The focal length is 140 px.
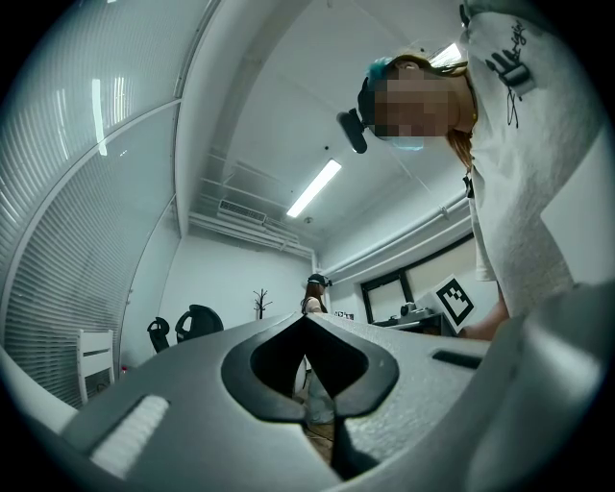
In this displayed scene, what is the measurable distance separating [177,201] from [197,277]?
4.425 feet

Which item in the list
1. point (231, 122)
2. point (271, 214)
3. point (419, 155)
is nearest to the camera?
point (231, 122)

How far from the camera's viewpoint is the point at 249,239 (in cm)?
299.3

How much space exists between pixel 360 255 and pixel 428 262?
1.16 m

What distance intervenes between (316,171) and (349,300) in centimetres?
264.1

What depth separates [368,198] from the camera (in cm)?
292.2

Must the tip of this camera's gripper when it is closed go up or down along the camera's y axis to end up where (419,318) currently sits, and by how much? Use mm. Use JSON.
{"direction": "down", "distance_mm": 50}

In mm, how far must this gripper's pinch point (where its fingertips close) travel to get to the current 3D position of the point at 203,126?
2295

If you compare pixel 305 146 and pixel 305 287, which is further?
pixel 305 287

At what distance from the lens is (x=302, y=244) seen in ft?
12.01

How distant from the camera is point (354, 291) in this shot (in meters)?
2.81

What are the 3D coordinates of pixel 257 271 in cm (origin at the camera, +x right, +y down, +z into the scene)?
(-101.6, 65.1, 294.8)

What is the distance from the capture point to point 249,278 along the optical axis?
9.046 feet

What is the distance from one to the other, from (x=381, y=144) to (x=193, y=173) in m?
2.99

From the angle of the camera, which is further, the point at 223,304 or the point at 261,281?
the point at 261,281

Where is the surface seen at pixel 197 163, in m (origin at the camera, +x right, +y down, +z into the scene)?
(-1.594, -1.146, 1.705)

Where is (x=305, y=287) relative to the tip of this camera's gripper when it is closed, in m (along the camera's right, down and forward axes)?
(-0.005, 1.112, 3.370)

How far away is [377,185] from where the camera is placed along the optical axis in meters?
2.65

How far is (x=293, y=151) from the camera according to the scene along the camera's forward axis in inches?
84.84

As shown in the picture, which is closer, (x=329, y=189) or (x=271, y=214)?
(x=329, y=189)

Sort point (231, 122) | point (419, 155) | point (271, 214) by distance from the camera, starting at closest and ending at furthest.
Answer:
point (231, 122)
point (419, 155)
point (271, 214)

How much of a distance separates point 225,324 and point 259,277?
1.14m

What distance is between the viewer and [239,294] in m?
2.47

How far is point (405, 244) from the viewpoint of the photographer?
1996 mm

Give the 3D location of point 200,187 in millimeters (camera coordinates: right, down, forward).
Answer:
(-1993, -1012, 2318)

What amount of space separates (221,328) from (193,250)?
2532 millimetres

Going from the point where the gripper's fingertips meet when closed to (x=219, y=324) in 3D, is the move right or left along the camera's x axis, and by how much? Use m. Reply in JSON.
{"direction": "left", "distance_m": 0.372}
